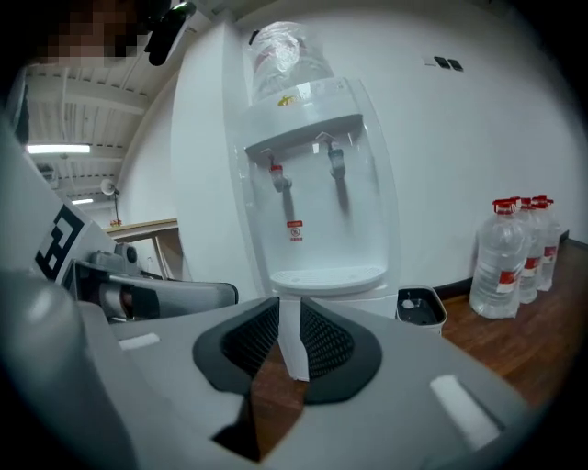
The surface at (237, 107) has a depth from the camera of 53.1 centimeters.
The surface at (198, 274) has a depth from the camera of 67.9 centimeters.
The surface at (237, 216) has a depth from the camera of 52.6 centimeters.
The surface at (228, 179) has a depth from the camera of 51.3 centimeters.
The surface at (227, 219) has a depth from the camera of 54.5 centimeters.
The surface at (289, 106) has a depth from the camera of 21.2 centimeters.
